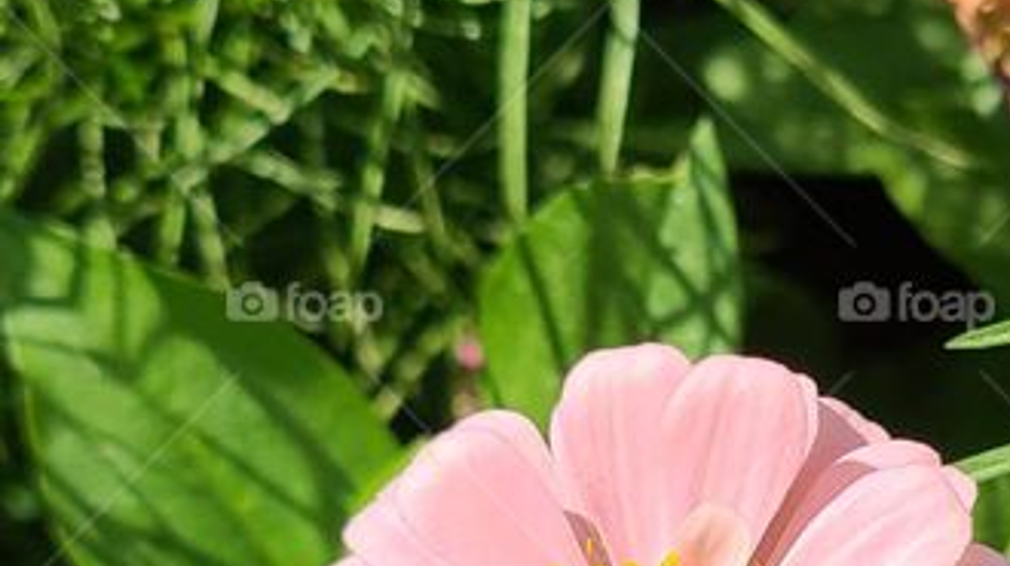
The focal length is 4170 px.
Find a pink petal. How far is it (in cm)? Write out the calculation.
Pixel: (736, 442)
Opposite edges: (674, 543), (772, 359)
Size in the image = √((772 - 674)² + (543 - 359)²) = 208 px
Physical size ≈ 1.7 cm
Distance from the camera = focal length × physical size / size in the image = 4170 × 1.7 / 208 = 34.1 cm
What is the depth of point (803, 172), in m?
0.47
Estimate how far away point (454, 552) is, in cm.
35.2
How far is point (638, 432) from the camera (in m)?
0.35
